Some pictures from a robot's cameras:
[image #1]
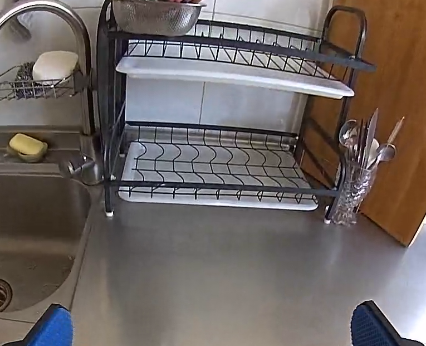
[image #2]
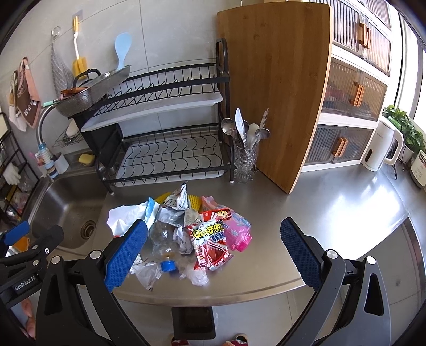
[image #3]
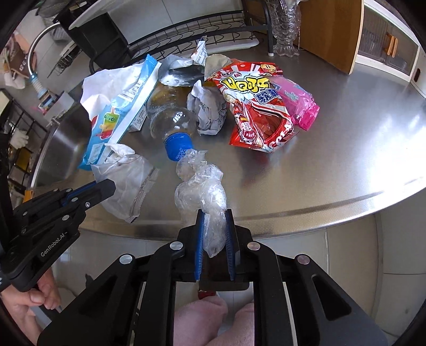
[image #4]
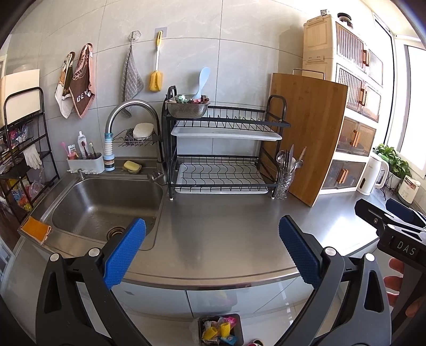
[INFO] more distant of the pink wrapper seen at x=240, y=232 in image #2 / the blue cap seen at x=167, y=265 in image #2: pink wrapper
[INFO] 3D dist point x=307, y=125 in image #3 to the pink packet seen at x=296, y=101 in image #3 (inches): 1.3
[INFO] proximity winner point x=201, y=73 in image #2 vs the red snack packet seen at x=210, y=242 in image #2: red snack packet seen at x=210, y=242 in image #2
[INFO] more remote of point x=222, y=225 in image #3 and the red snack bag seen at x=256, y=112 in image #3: red snack bag seen at x=256, y=112 in image #3
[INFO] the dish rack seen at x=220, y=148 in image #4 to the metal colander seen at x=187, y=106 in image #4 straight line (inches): 16.7
